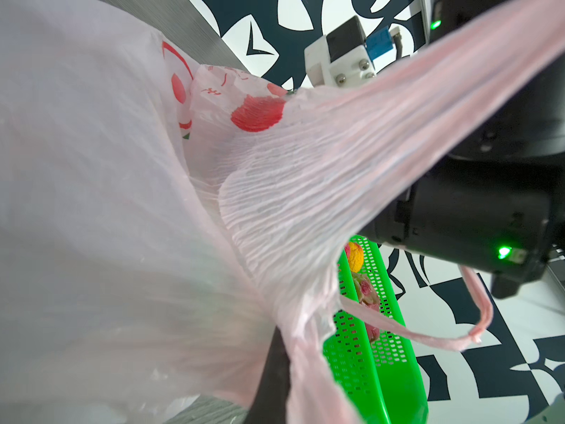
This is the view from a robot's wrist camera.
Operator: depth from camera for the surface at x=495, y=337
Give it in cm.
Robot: approximately 63.1 cm
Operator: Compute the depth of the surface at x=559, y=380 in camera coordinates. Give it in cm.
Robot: approximately 55.3 cm
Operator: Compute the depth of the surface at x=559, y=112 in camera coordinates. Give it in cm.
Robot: approximately 6.6 cm
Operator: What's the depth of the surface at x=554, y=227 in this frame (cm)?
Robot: approximately 9.2 cm
